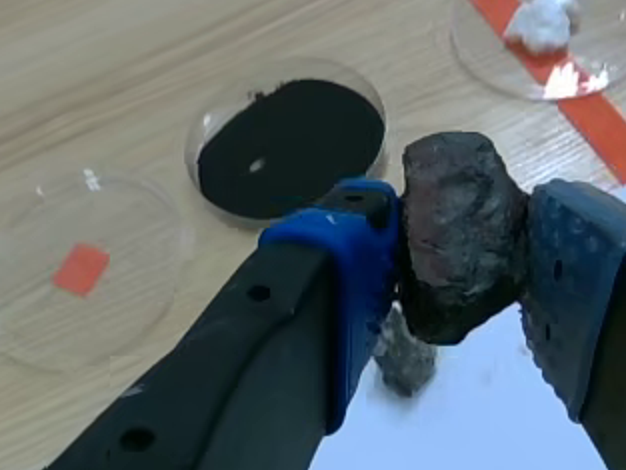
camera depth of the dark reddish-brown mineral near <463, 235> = 12.0 centimeters.
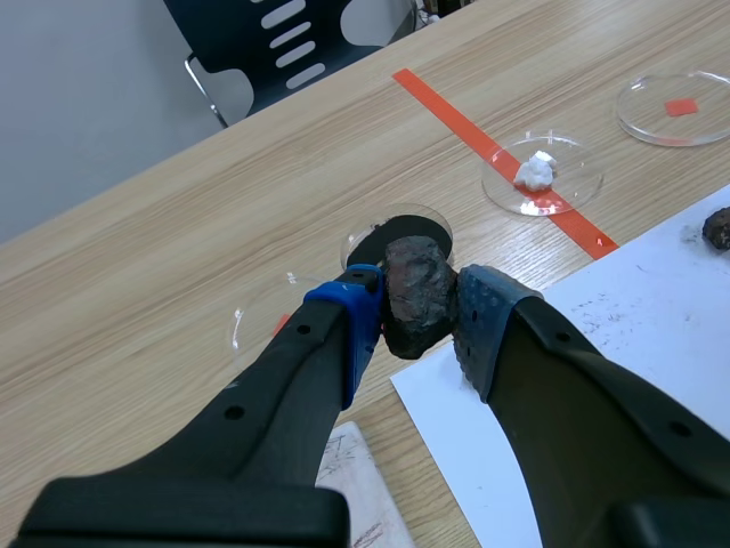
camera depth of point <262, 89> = 106.6 centimeters.
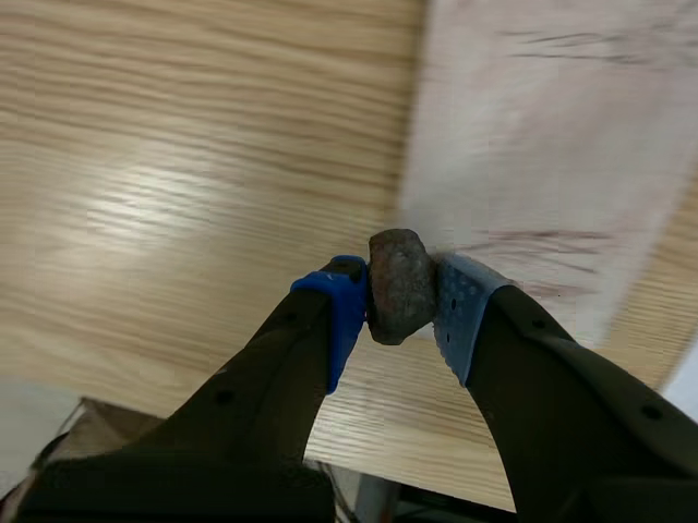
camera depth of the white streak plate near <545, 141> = 9.4 centimeters.
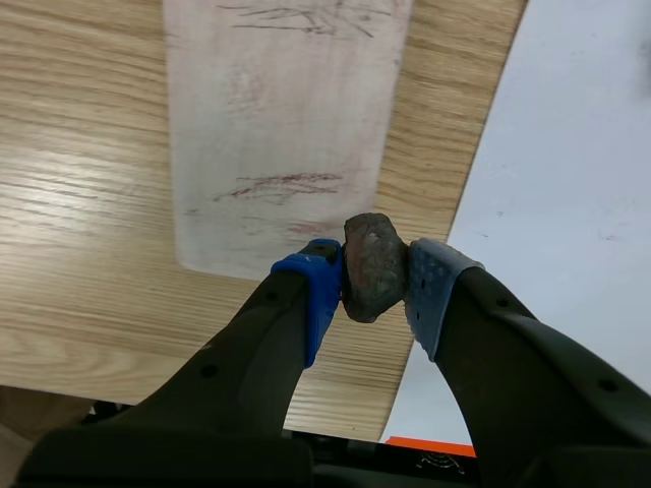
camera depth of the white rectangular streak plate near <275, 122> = 11.1 centimeters.
